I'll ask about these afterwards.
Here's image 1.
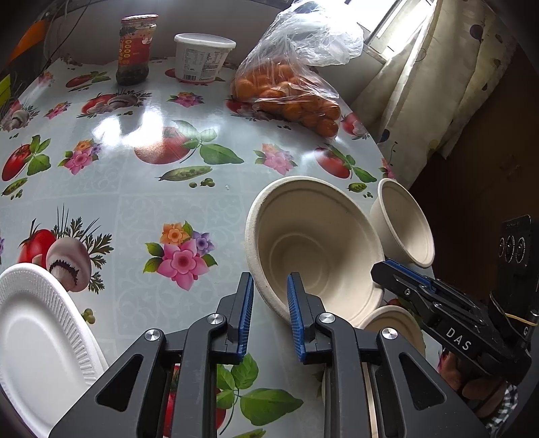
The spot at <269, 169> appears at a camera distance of 24.2 centimeters.
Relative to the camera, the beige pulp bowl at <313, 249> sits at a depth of 19.5 centimeters.
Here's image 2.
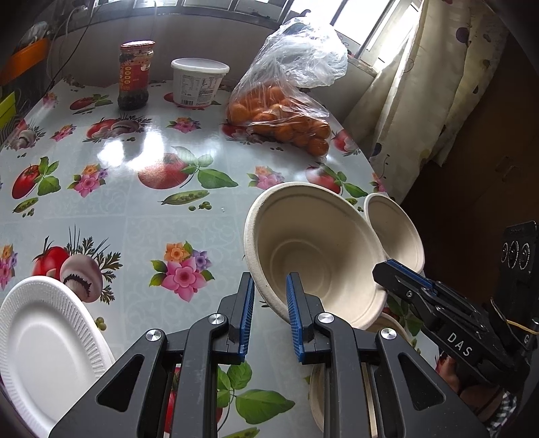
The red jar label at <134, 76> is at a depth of 23.0 centimeters.
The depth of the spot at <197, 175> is 24.4 centimeters.
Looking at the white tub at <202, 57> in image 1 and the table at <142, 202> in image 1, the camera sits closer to the table.
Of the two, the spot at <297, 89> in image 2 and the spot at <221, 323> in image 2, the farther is the spot at <297, 89> in image 2.
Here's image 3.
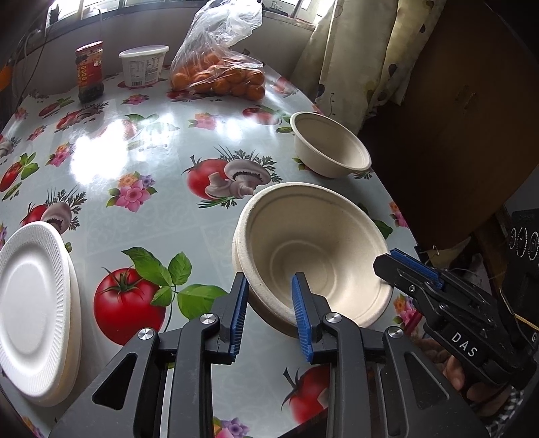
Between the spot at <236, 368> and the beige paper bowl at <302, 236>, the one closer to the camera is the spot at <236, 368>.
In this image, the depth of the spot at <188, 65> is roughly 29.8 centimeters.
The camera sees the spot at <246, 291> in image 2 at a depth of 10.1 centimeters.
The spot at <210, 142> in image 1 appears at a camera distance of 23.0 centimeters.
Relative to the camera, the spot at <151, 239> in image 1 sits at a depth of 15.1 centimeters.
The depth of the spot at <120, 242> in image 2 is 16.4 centimeters.
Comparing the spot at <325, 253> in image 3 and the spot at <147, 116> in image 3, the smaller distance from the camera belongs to the spot at <325, 253> in image 3.
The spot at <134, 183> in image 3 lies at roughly 19.3 centimeters from the camera.
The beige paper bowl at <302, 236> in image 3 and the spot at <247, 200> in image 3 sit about 7.6 centimeters from each other.
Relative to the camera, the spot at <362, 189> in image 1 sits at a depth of 30.2 centimeters.
